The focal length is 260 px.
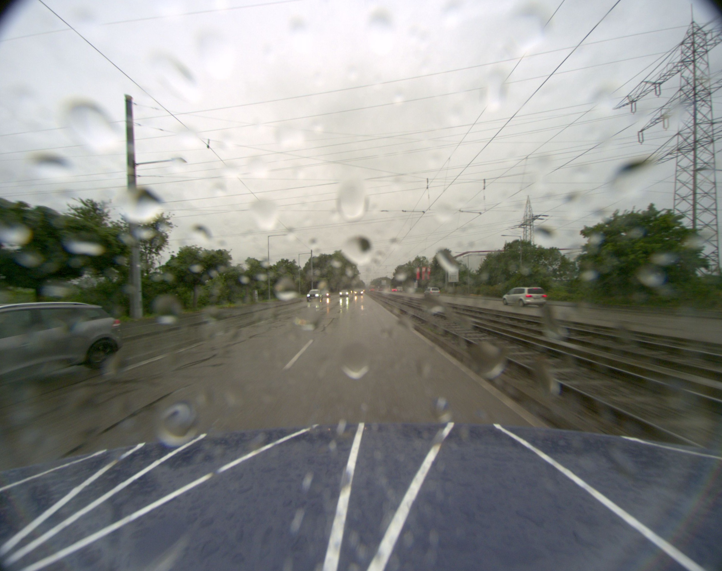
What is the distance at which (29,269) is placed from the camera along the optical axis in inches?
343

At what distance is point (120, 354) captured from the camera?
20.0 feet

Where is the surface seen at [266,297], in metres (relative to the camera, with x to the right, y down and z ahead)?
(-13.10, 1.67, 36.43)

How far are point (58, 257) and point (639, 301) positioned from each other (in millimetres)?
34219

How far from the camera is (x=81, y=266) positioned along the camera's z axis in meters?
10.1

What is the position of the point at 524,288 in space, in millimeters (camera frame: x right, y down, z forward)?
(21279, 426, 34406)

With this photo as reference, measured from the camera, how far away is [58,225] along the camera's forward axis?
8.93 m

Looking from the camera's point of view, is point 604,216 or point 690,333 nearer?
point 690,333

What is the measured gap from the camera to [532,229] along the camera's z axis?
220 feet

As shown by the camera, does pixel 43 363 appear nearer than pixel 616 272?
Yes

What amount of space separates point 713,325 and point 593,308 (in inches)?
379

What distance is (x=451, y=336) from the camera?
8.64 meters

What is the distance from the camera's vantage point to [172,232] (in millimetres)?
17965

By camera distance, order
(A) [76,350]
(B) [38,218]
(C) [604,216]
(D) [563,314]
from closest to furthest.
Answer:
1. (A) [76,350]
2. (B) [38,218]
3. (D) [563,314]
4. (C) [604,216]

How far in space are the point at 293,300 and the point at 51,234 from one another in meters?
28.0

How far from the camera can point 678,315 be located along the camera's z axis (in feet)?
50.0

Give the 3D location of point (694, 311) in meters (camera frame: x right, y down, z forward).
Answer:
(21.17, 1.64, 16.67)

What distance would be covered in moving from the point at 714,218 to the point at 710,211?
3.18ft

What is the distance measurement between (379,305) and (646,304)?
66.5 feet

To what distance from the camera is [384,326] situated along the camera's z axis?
11.5 meters

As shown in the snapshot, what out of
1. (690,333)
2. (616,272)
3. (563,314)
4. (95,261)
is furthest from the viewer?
(616,272)

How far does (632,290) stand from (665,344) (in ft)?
65.2

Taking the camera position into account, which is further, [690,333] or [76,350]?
[690,333]
